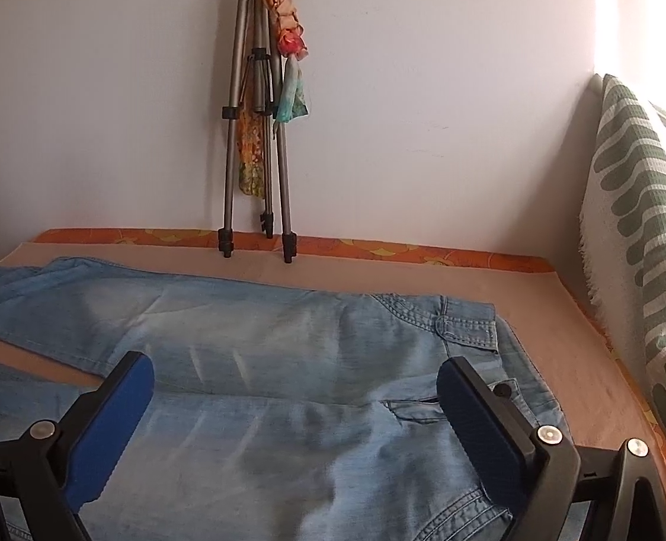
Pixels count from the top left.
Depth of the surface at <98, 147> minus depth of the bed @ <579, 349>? 14 cm.
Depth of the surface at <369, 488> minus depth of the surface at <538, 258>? -46 cm.
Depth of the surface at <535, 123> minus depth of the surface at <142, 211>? -9 cm.
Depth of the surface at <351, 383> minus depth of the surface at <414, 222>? -32 cm.
